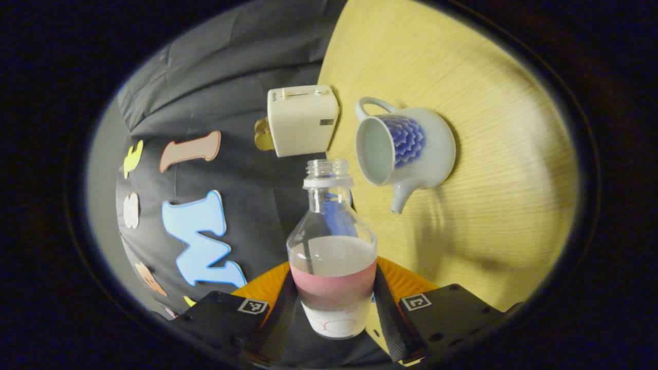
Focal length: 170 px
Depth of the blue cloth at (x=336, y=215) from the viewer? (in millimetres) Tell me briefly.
In this image, the depth of the blue cloth at (x=336, y=215) is roughly 101 mm.
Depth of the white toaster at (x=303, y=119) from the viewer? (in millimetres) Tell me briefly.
In this image, the depth of the white toaster at (x=303, y=119) is roughly 339 mm.
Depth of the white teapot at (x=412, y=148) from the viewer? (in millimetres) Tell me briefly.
In this image, the depth of the white teapot at (x=412, y=148) is roughly 102 mm.
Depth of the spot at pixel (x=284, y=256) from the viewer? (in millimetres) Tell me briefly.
In this image, the depth of the spot at pixel (x=284, y=256) is roughly 461 mm.
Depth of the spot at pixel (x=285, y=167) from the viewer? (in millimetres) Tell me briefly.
In this image, the depth of the spot at pixel (x=285, y=167) is roughly 543 mm.
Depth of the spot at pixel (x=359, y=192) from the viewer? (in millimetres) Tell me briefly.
In this image, the depth of the spot at pixel (x=359, y=192) is roughly 362 mm.
